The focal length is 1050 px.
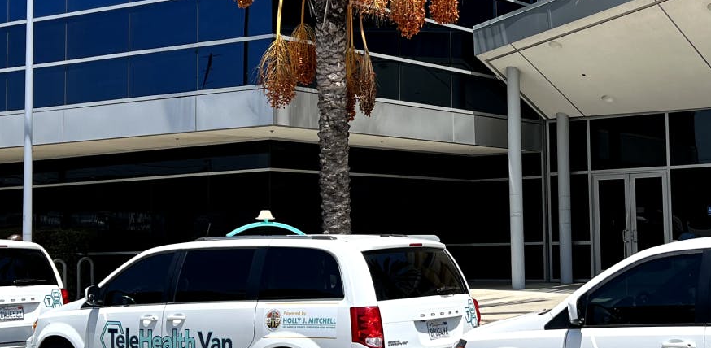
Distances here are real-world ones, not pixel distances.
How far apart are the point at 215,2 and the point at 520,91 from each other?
270 inches

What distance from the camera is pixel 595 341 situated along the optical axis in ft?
23.7

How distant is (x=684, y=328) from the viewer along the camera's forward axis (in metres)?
6.83

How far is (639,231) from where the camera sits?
24127 mm

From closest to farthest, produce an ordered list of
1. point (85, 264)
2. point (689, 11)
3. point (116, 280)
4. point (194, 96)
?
point (116, 280), point (689, 11), point (194, 96), point (85, 264)

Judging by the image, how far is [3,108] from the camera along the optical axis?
24.6 meters

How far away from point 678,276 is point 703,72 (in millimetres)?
14927

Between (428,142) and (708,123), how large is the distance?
6350 millimetres

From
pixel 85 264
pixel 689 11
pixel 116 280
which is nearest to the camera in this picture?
pixel 116 280

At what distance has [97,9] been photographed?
23.5 m

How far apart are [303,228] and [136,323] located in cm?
1345

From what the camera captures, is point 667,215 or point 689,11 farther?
point 667,215

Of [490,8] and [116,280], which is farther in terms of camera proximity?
[490,8]

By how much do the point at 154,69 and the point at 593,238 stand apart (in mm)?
10681

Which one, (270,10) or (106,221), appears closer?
(270,10)

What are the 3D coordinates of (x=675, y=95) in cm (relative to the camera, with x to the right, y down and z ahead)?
(700, -173, 2241)

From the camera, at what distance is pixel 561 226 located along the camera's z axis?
24051 millimetres

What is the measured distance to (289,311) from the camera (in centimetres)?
920

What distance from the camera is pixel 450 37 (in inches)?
950

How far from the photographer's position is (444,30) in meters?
23.9

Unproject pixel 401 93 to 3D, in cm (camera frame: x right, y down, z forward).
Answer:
(102, -176, 2299)

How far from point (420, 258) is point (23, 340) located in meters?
5.38

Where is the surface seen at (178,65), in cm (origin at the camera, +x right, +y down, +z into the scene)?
(-350, -217, 2189)
